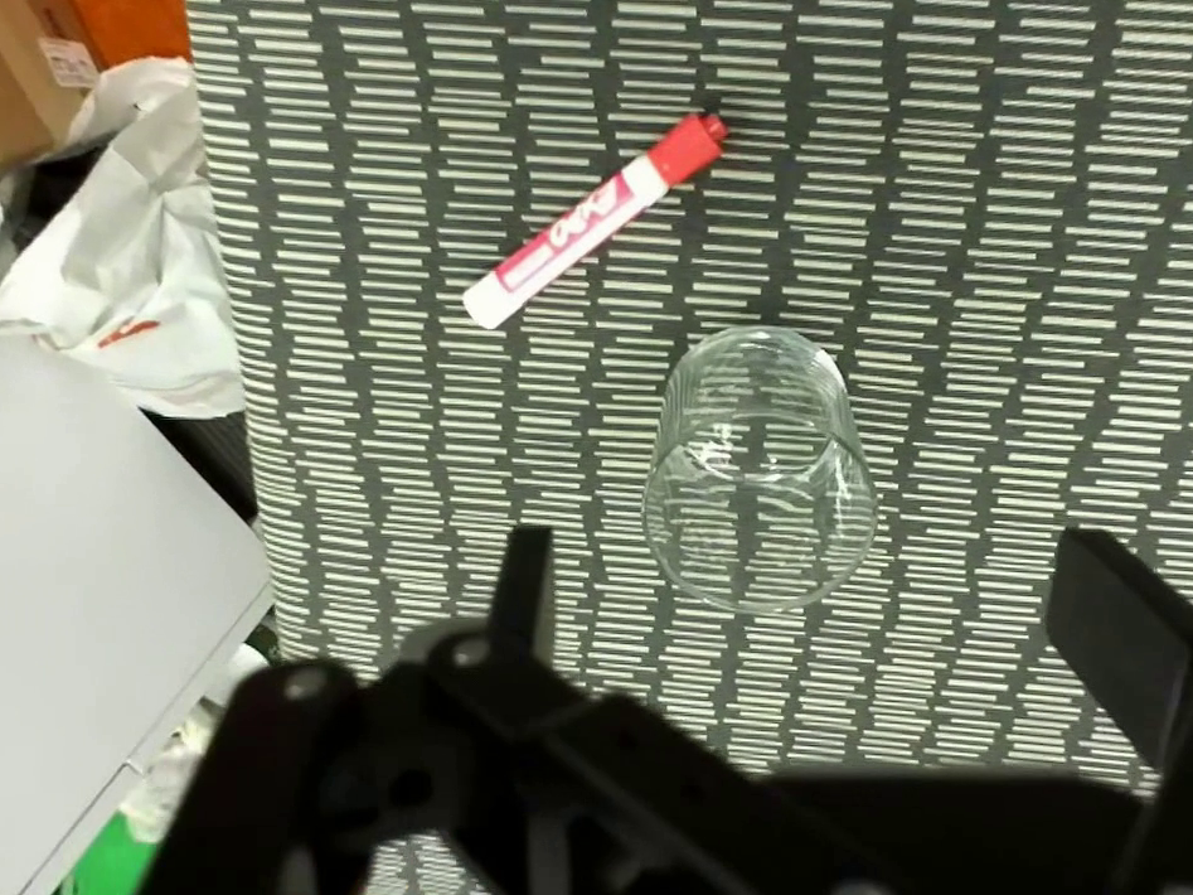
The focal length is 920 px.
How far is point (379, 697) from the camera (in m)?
0.114
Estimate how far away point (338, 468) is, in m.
0.420
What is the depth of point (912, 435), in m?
0.394
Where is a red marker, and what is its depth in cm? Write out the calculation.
Position in the image: (684, 153)
Edges: (472, 318), (721, 121)
Apparent size = √((721 − 472)² + (318 − 121)²) = 318 px
Physical size ≈ 12.0 cm
Distance = focal length × physical size / apparent size = 920 × 12.0 / 318 = 34.7 cm
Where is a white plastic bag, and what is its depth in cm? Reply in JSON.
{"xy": [112, 291], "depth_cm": 74.6}
